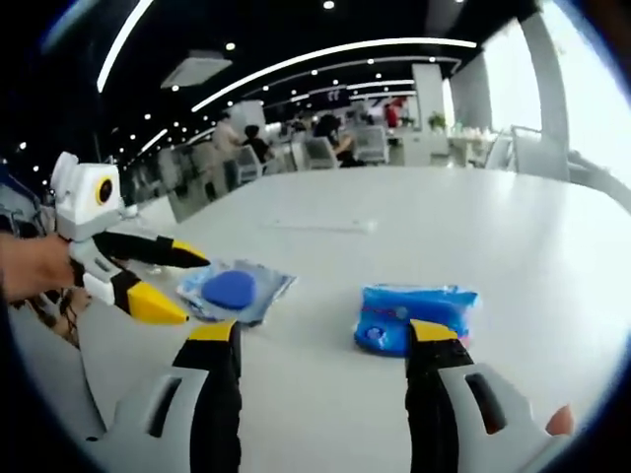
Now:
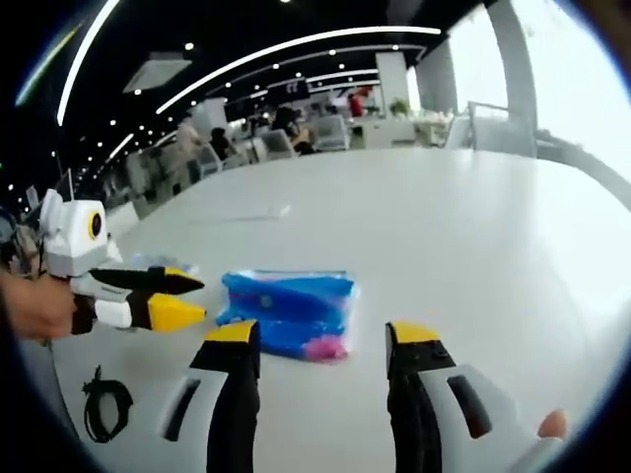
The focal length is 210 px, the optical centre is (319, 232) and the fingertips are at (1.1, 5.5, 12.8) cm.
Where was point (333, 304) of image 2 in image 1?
[460, 313]
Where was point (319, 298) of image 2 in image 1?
[453, 307]
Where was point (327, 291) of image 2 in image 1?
[457, 302]
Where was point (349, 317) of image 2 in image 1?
[468, 324]
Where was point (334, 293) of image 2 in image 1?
[462, 303]
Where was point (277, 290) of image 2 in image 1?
[410, 301]
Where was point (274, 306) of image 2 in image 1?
[407, 317]
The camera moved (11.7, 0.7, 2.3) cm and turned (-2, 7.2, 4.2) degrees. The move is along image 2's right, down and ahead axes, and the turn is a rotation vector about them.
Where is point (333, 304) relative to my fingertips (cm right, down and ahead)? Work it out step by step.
Match in image 1: (460, 313)
Lens distortion: too large to triangulate
Depth ≈ 16.8 cm
Right of the camera ≈ 1.2 cm
Down from the camera ≈ 6.1 cm
From the fingertips = (right, down, depth) - fingertips = (1.2, 6.1, 16.8) - (1.1, 5.5, 12.8) = (0.1, 0.6, 4.0) cm
Would the fingertips close on that exact spot? no
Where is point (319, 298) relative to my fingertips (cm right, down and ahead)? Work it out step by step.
Match in image 1: (453, 307)
Lens distortion: too large to triangulate
Depth ≈ 17.1 cm
Right of the camera = (x - centre x) × depth / focal length = (319 - 319) × 17.1 / 210 = 0.0 cm
Down from the camera = (y - centre y) × depth / focal length = (298 - 232) × 17.1 / 210 = 5.4 cm
From the fingertips = (right, down, depth) - fingertips = (0.0, 5.4, 17.1) - (1.1, 5.5, 12.8) = (-1.1, -0.1, 4.3) cm
Would the fingertips close on that exact spot? no
